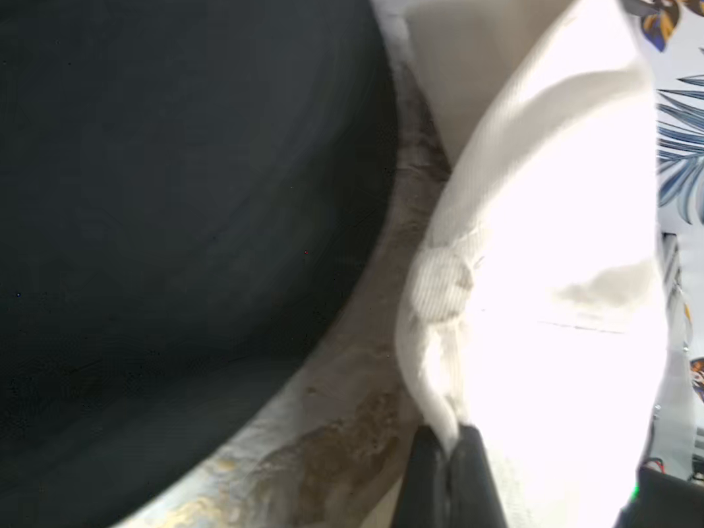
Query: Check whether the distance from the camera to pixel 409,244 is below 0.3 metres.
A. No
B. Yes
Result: B
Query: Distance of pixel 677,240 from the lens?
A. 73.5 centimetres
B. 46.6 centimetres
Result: B
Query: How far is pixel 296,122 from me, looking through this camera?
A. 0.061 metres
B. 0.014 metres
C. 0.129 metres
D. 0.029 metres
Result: C
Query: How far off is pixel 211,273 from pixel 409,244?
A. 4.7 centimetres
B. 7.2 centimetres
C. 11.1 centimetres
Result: B
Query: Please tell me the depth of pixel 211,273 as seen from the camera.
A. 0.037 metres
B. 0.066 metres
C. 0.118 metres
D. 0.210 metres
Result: C
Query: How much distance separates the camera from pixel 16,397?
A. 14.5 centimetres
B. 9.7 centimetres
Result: B
